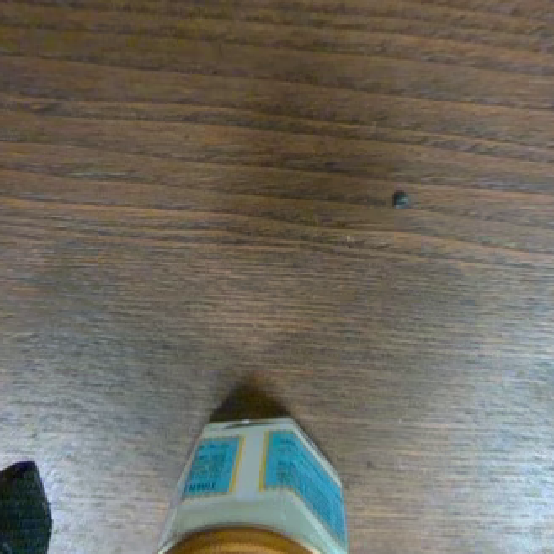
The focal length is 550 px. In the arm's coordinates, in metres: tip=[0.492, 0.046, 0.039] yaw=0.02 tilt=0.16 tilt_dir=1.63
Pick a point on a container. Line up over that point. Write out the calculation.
Container: pixel (255, 529)
Going straight down, the gripper lands at: (312, 374)
Gap right in the picture ≈ -0.010 m
Gap up in the picture ≈ -0.012 m
Picture right, in the arm's axes = (cos(yaw), sin(yaw)) = (cos(0.02), sin(0.02)) = (1.000, 0.020)
Picture up, in the arm's axes = (-sin(yaw), cos(yaw)) = (-0.020, 1.000)
Move = gap right × picture right + gap up × picture up = -0.010 × (1.000, 0.020) + (-0.012) × (-0.020, 1.000) = (-0.010, -0.012) m
Target = tip + move = (0.492, 0.046) + (-0.010, -0.012) = (0.482, 0.034) m
Length of the move = √((-0.010)² + (-0.012)²) = 0.016 m
Lined up before moving (within 0.02 m)? 0.016 < 0.02, so yes
